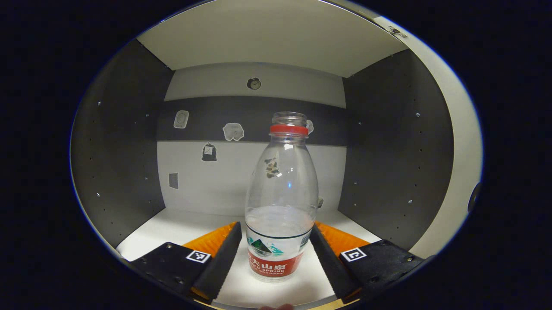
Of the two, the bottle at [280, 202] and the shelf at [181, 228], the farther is the shelf.
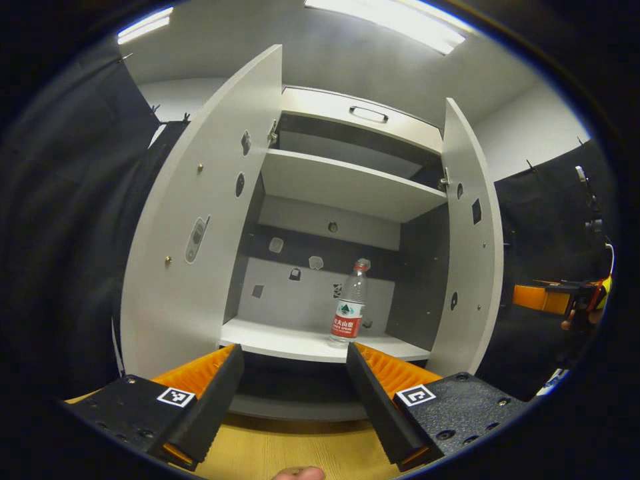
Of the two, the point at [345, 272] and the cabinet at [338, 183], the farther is the point at [345, 272].
